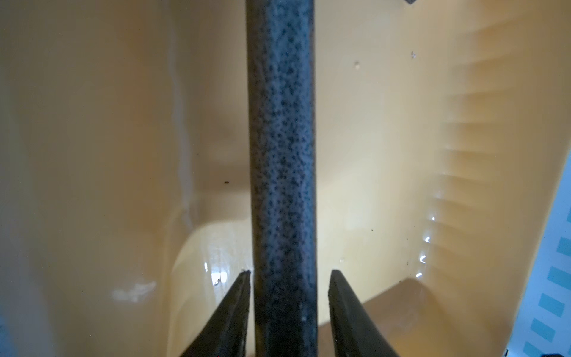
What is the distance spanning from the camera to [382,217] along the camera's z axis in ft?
0.573

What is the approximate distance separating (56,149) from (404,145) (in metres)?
0.209

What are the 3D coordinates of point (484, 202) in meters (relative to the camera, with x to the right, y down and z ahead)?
(0.160, 0.021, 0.162)

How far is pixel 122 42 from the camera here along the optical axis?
82 millimetres

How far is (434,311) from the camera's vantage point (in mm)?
208

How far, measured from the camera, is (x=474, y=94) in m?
0.163

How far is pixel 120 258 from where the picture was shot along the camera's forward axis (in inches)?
3.89

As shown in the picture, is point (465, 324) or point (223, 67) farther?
point (465, 324)

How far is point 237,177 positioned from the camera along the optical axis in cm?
11.1

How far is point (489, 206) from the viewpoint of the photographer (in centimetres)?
15.9

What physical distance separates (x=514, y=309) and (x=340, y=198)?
0.167 m

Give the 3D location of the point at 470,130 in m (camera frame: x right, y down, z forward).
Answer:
(0.154, -0.034, 0.167)

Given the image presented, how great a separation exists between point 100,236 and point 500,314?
0.947ft

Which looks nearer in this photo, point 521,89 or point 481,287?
point 521,89

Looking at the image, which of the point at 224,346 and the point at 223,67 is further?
the point at 223,67

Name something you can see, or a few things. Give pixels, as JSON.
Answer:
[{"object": "small hoe", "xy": [281, 154]}]

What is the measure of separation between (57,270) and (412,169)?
0.236 meters

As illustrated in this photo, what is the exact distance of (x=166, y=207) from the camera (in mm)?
102
